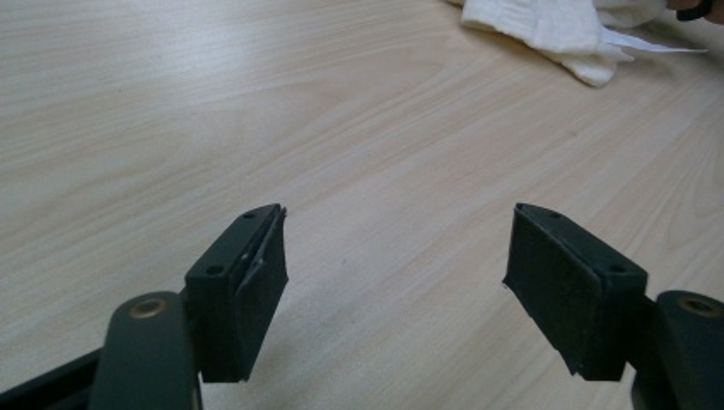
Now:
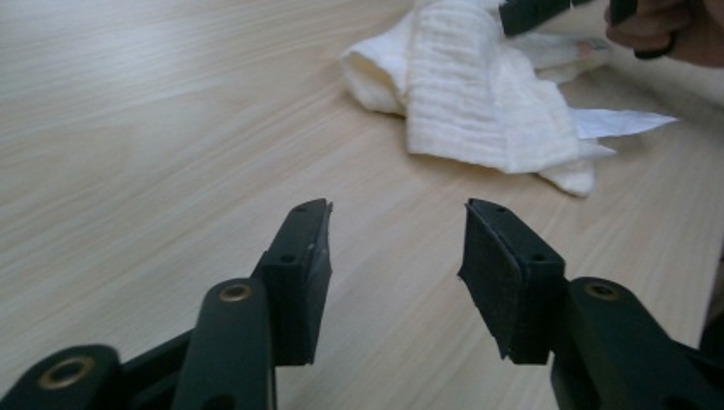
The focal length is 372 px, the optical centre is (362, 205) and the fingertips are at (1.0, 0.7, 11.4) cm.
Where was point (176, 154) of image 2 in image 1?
[280, 140]
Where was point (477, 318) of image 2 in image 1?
[534, 328]
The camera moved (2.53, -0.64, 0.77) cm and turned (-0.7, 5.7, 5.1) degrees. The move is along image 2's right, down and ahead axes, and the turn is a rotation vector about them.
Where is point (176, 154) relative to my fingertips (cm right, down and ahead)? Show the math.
Match in image 1: (280, 140)
Lens distortion: small
Corrected for the turn = (280, 140) rotated by (0.7, -5.7, -5.1) degrees = (234, 143)
Parallax in x = 234 - 176 = 58 px
Pixels from centre = 234 - 362 = -128 px
Depth = (focal length · move right - pixels from centre · move ahead) / parallax = (372 · 2.53 - (-128) · 0.77) / 58 = (941.16 - (-98.56)) / 58 = 1039.72 / 58 = 17.9 cm
Right of the camera = (x - centre x) · depth / focal length = (176 - 362) · 17.9 / 372 = -8.9 cm
Down from the camera = (y - centre y) · depth / focal length = (154 - 205) · 17.9 / 372 = -2.5 cm
From the fingertips = (right, down, depth) - fingertips = (-8.9, -2.5, 17.9) - (1.0, 0.7, 11.4) = (-9.9, -3.2, 6.5) cm
Between the fingers? no
